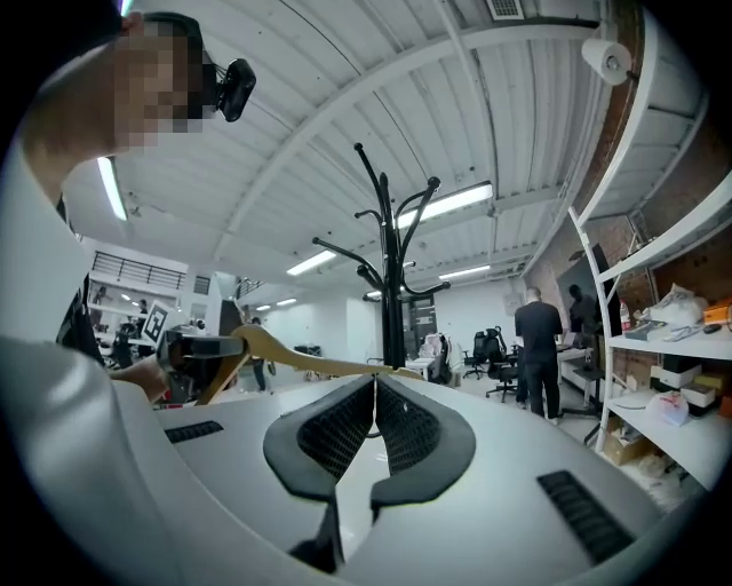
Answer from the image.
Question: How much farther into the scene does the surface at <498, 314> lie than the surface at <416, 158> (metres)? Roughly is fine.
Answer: Around 2.8m, I think.

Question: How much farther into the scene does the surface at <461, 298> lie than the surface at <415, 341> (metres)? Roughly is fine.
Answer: Around 1.5m, I think.

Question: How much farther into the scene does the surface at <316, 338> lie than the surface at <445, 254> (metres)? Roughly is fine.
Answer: Around 1.0m, I think.

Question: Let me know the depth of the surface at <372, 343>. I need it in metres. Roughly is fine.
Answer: The surface at <372, 343> sits about 4.8m away.

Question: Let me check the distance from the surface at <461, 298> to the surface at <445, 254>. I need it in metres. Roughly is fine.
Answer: I'd say 1.8m.

